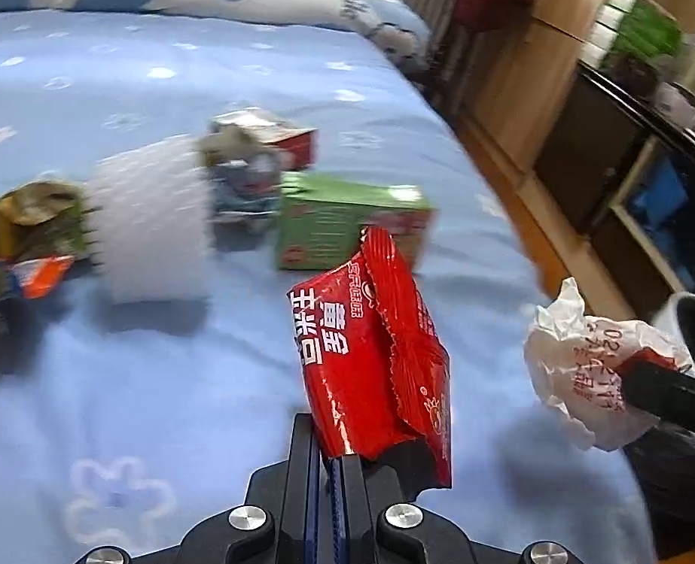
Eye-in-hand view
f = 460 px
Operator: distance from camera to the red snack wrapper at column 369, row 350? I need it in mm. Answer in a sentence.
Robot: That's 118 millimetres.
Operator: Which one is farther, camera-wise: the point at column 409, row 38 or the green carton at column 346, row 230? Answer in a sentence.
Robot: That would be the point at column 409, row 38.
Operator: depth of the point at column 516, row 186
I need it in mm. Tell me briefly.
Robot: 1721 millimetres.
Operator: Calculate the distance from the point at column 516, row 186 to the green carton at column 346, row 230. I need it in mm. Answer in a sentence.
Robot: My estimate is 1651 millimetres.
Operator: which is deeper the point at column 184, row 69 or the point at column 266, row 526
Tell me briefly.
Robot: The point at column 184, row 69.
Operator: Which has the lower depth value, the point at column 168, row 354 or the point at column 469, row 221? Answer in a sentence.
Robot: The point at column 168, row 354 is closer.
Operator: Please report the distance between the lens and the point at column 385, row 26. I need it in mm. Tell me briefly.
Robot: 900 millimetres or so.
